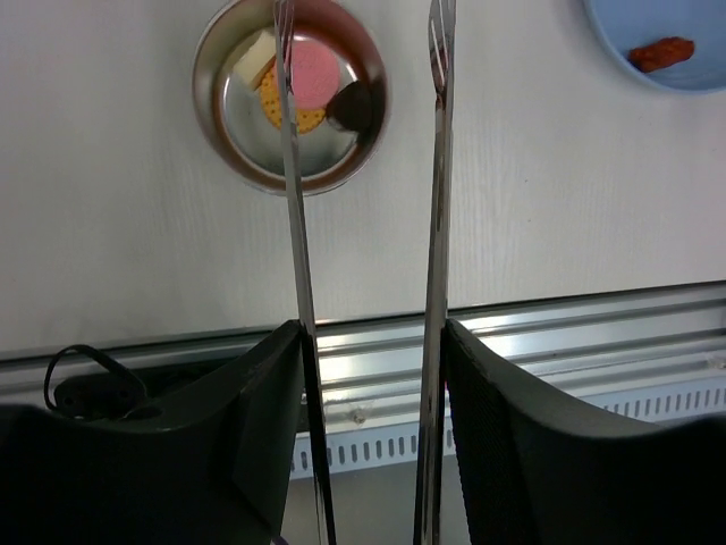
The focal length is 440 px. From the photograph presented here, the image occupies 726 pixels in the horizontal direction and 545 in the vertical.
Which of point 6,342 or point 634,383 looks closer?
point 6,342

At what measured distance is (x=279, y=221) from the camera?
1.103ft

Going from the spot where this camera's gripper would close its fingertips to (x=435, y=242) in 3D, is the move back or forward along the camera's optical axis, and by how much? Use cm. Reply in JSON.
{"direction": "forward", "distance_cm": 20.2}

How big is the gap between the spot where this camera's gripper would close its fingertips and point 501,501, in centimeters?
7.7

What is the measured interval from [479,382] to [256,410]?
47mm

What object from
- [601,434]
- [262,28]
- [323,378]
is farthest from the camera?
[323,378]

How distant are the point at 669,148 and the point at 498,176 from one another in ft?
0.499

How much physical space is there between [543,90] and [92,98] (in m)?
0.328

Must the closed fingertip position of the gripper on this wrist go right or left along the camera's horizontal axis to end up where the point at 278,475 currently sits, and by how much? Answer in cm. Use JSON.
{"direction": "left", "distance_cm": 2.3}

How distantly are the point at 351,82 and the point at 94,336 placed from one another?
0.269m

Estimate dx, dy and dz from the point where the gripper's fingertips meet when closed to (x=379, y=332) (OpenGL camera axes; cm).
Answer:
(0.8, -2.9, -21.9)

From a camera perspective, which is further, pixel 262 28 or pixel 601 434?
pixel 262 28

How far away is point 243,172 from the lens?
0.291 meters

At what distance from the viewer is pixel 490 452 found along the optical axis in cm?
8.8

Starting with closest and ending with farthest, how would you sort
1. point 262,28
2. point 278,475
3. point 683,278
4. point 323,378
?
point 278,475 → point 262,28 → point 323,378 → point 683,278

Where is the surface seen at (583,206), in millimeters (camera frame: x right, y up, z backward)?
(180, 56, -369)

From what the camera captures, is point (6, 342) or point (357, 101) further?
point (6, 342)

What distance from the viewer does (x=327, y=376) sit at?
370mm

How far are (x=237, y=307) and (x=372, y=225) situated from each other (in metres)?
0.123

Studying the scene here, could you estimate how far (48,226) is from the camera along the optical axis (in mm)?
313

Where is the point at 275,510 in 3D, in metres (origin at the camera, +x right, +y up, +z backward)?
(-0.023, -0.058, -0.108)

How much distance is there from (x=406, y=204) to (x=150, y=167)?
0.622 feet

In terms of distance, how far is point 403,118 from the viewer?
1.089 feet

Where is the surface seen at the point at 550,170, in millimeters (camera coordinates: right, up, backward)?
(147, 83, -357)

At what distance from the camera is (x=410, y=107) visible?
33.1cm

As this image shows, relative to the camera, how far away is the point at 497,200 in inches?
14.05

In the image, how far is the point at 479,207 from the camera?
356 mm
